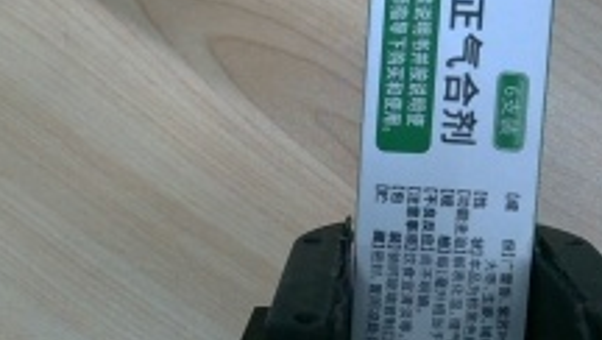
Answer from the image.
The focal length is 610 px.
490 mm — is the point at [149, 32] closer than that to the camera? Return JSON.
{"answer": true}
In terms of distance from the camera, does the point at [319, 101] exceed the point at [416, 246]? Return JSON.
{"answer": true}
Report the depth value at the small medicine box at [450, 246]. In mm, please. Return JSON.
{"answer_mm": 89}
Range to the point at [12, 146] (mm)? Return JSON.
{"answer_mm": 202}
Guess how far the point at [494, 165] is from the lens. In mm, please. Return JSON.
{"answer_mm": 88}
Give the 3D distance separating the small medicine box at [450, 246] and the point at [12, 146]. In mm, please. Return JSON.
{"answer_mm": 159}
